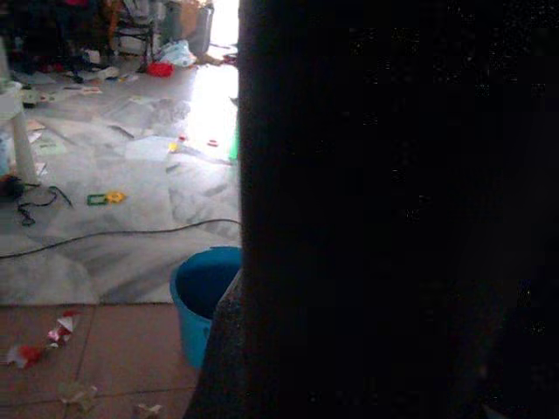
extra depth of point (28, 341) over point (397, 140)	83.7cm
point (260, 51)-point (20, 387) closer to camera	Point (260, 51)
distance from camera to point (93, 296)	102.9cm
